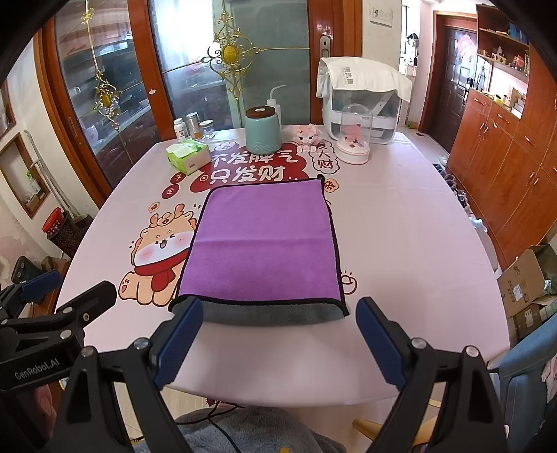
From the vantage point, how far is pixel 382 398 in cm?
22.5

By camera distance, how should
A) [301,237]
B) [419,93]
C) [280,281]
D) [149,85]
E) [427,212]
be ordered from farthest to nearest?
[419,93] > [149,85] > [427,212] > [301,237] > [280,281]

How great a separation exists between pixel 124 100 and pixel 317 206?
6.844ft

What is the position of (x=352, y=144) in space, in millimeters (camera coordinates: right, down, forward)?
(212, -276, 549)

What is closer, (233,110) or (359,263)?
(359,263)

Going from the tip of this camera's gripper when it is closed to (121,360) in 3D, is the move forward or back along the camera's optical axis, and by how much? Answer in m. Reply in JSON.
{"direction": "back", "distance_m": 0.071}

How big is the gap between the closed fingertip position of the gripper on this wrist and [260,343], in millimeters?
211

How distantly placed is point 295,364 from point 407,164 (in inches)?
25.61

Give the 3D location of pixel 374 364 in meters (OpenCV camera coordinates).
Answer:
(0.145, 0.190, 0.260)

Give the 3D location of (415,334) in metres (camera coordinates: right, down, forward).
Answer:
(0.228, 0.159, 0.278)

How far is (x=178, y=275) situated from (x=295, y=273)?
8.88 inches

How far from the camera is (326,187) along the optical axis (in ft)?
1.672

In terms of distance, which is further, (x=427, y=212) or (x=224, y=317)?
(x=427, y=212)

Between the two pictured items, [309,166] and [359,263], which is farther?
[309,166]

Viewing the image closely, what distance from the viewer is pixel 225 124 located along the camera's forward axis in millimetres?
825

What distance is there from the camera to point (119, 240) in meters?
0.451

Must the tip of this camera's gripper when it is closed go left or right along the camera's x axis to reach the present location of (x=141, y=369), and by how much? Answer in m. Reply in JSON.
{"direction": "left", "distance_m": 0.053}

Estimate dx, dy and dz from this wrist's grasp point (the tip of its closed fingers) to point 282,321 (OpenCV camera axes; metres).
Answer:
(0.003, 0.089, 0.182)

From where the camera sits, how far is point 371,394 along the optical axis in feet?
0.758

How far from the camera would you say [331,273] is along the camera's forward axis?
362mm

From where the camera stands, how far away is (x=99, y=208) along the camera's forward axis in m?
1.147

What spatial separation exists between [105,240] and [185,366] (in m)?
0.438

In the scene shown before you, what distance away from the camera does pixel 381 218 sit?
437 millimetres

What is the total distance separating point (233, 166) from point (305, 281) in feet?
1.373

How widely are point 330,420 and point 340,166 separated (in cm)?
102.0

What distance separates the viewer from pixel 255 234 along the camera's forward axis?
423 mm

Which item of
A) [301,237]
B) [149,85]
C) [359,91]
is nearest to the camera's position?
[301,237]
